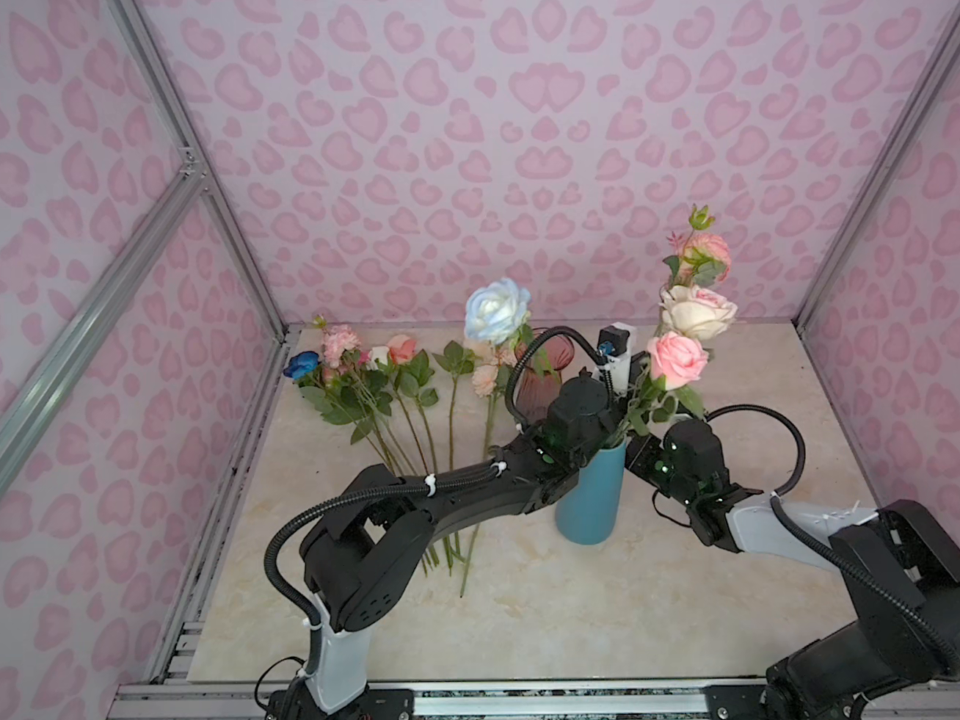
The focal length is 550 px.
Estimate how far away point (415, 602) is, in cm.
85.5
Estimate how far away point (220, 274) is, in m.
1.057
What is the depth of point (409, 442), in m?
1.027
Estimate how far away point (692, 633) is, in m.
0.823
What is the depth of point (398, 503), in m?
0.521
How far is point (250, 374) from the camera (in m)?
1.166
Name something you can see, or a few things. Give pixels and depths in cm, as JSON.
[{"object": "pink peony flower stem", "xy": [338, 340], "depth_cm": 104.8}, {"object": "dark blue small flower", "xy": [304, 364], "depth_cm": 107.3}]
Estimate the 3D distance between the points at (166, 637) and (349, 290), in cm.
71.1
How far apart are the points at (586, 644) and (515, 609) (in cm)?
11.5
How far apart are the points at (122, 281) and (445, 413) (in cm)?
55.9
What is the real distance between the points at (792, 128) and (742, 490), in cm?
63.7
